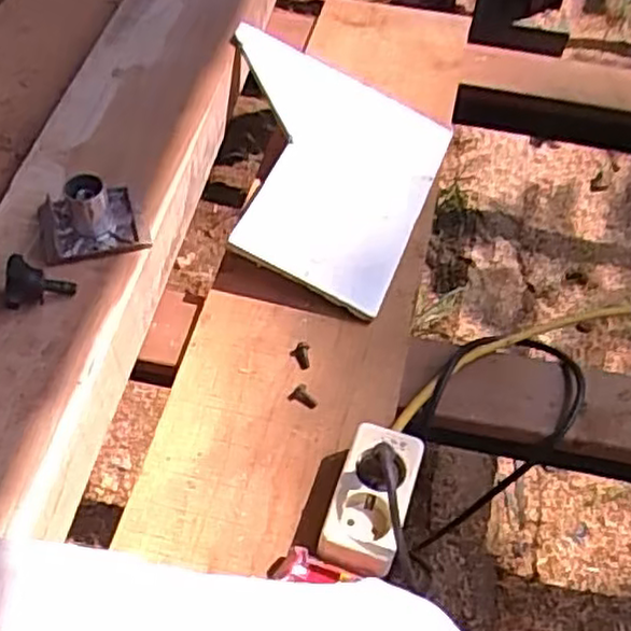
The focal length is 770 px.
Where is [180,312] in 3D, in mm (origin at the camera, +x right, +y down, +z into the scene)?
(-131, -2, 742)

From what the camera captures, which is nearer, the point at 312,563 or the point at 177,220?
the point at 312,563

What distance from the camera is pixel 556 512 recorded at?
1735mm

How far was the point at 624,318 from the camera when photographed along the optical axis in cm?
217.3

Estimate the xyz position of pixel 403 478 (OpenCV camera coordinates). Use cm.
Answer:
(6.7, 12.4, 57.7)

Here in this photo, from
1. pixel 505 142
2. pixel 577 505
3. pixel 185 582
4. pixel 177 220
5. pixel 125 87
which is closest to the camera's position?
pixel 185 582

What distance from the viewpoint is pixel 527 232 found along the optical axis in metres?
2.438

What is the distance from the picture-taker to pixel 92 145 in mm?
761

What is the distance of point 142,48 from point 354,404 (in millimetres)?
495

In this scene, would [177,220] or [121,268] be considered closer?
[121,268]

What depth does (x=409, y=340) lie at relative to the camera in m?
0.707

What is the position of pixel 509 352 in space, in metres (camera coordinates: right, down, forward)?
(0.188, 0.037, 0.752)

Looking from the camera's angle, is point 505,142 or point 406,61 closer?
point 406,61

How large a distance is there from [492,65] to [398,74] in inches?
5.25

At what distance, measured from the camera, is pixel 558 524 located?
1.717 metres

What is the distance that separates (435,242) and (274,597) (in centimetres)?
195.1

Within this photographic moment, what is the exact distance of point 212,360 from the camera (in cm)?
68.8

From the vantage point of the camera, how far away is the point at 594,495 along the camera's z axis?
5.786ft

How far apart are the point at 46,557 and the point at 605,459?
0.487 m

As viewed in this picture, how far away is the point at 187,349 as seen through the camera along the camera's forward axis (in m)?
0.695

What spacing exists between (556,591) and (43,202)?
4.505 ft

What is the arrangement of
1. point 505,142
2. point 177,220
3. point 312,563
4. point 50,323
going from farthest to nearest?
point 505,142 → point 177,220 → point 50,323 → point 312,563

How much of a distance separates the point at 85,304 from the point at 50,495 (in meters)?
0.166
